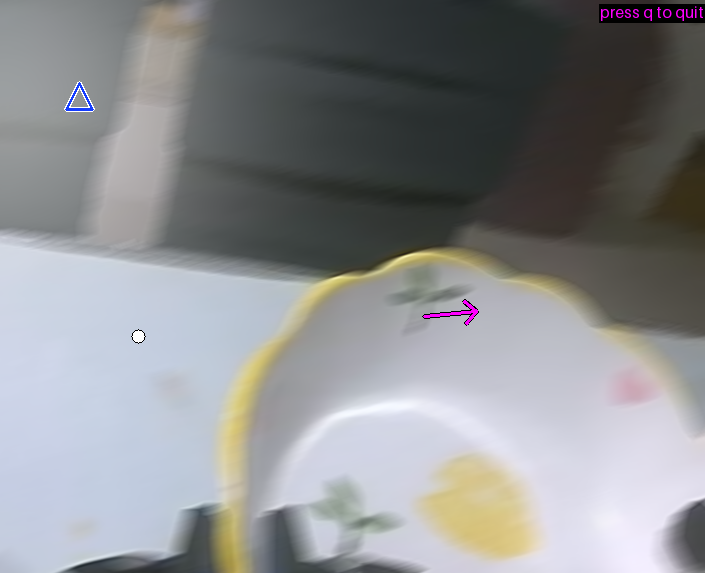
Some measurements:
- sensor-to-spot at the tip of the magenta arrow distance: 21.1 cm
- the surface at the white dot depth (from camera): 39.7 cm
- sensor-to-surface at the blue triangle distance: 73.3 cm
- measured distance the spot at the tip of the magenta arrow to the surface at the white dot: 23.4 cm
